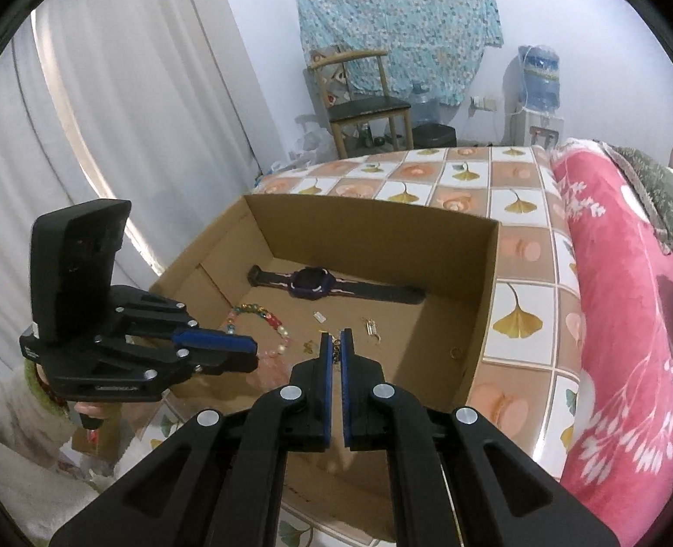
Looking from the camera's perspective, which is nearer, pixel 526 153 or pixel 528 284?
pixel 528 284

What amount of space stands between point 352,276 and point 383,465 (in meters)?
0.218

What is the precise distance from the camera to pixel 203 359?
14.5 cm

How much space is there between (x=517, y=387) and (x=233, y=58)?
6.024 feet

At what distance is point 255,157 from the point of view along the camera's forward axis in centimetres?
169.2

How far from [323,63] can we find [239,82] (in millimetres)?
535

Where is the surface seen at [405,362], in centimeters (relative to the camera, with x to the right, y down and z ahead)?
(6.5, 8.4, 23.8)

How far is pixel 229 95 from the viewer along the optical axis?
1345mm

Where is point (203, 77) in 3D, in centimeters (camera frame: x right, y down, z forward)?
(-77.9, -116.2, 112.0)

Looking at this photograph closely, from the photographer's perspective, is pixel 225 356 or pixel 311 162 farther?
pixel 311 162

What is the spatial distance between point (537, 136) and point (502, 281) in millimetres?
1472

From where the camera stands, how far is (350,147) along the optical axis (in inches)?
68.47

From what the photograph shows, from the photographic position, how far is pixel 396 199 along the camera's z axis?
0.424 meters

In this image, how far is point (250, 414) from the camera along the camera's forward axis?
2.64 inches

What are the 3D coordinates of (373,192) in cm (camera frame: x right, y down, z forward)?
(6.5, -14.3, 45.6)

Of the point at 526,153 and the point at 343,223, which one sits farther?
the point at 526,153

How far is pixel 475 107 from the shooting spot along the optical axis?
1.297 metres

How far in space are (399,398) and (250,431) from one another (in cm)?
4.5

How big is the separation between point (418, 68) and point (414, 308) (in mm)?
1715

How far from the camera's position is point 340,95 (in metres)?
1.486

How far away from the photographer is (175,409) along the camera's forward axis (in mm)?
254

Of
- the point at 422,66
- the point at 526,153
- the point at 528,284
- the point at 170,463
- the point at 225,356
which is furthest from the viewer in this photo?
the point at 422,66

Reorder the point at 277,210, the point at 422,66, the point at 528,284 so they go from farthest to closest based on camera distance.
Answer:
the point at 422,66, the point at 277,210, the point at 528,284
